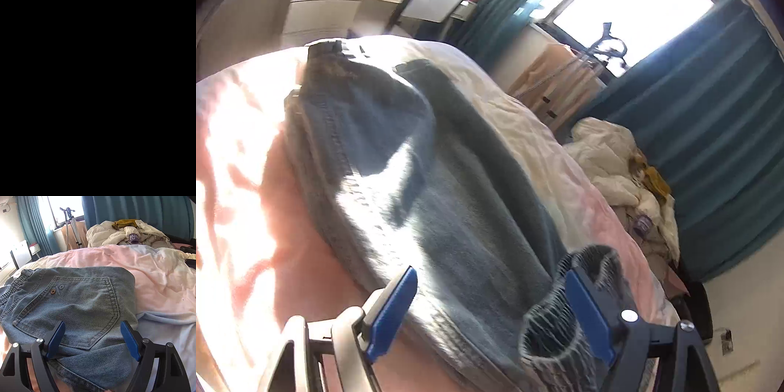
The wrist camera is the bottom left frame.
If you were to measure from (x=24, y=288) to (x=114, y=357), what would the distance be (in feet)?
0.796

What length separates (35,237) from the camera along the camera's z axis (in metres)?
1.230

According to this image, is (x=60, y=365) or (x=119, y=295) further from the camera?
(x=119, y=295)

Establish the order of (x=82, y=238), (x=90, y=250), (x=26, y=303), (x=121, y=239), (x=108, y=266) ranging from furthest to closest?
(x=82, y=238)
(x=121, y=239)
(x=90, y=250)
(x=108, y=266)
(x=26, y=303)

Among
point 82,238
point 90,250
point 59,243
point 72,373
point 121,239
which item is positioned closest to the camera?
point 72,373

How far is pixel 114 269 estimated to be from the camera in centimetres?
19.2

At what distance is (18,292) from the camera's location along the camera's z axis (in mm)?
167

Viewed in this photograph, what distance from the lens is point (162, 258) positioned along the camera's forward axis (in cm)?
27.0

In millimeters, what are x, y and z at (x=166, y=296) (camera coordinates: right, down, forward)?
(168, 3, 179)

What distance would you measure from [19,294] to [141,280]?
1.000 ft

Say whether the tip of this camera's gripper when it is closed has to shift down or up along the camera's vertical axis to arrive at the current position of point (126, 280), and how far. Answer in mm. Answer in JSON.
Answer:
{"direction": "up", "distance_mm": 69}

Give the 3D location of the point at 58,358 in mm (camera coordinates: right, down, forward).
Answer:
(-45, 74, 81)

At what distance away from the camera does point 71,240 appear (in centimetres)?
116.9

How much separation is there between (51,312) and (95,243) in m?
0.845

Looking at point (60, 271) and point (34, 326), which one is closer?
point (34, 326)

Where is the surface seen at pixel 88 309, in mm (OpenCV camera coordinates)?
(-16, 25, 146)

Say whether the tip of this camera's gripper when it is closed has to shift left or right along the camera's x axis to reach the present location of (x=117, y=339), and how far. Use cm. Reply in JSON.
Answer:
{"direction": "right", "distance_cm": 3.5}

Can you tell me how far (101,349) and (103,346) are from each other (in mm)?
11

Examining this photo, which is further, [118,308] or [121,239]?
[121,239]

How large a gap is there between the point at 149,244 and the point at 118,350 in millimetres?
862

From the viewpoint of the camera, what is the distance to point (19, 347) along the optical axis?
51 millimetres

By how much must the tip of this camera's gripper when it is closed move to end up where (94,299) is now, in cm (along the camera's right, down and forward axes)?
(0.2, -3.2, 3.0)

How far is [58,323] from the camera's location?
99mm

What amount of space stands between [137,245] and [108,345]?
411 millimetres

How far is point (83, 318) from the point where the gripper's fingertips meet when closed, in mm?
19

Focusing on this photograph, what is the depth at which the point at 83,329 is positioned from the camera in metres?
0.128

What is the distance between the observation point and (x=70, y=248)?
1288mm
